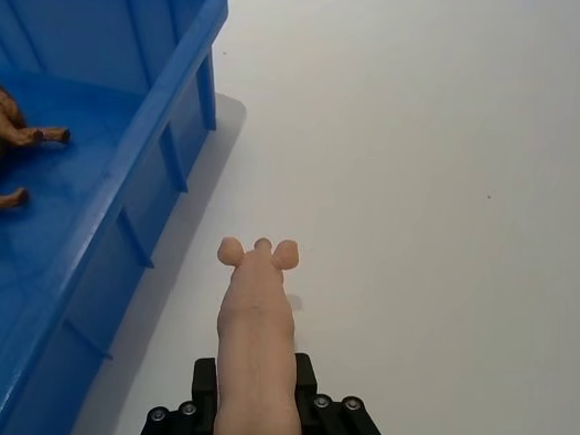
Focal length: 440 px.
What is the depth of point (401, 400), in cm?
18.4
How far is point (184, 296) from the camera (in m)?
0.208
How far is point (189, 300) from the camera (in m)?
0.207
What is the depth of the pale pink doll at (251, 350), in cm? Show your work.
True size ≈ 2.7 cm
Edges: (217, 350), (294, 350)
Apparent size = 294 − 217 = 77 px
Depth = focal length × true size / apparent size = 440 × 2.7 / 77 = 15.4 cm
